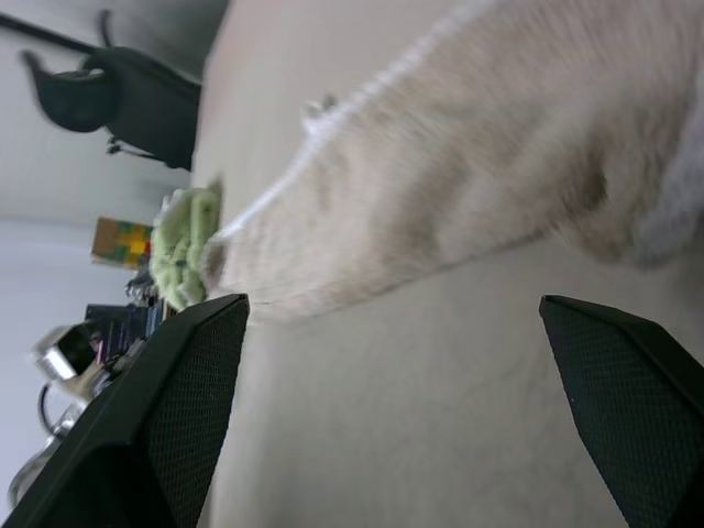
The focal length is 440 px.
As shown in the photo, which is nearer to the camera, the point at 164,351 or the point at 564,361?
the point at 164,351

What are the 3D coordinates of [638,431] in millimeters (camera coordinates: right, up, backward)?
(48, -27, -70)

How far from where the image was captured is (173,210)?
0.591 m

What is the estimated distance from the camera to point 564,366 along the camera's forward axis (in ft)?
0.312

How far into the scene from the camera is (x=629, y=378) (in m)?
0.072

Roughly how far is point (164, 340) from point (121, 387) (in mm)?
11

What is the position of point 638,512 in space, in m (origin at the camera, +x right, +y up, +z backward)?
(0.048, -0.041, -0.070)

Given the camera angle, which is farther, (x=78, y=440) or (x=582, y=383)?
(x=582, y=383)

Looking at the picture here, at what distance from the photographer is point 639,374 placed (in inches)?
2.73

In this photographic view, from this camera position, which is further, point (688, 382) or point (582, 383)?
point (582, 383)

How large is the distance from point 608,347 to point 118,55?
3.667ft

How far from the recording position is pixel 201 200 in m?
0.583

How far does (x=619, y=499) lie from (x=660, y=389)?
0.025m

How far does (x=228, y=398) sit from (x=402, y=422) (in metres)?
0.116

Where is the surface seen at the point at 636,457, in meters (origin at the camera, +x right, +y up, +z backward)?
(0.048, -0.032, -0.071)

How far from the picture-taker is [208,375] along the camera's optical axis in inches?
3.06

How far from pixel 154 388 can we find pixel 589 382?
0.078 meters

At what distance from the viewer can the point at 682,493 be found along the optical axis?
0.062m

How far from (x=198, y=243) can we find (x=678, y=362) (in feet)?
1.874

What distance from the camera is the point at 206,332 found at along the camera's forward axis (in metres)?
0.077

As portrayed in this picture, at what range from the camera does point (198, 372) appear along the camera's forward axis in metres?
0.074
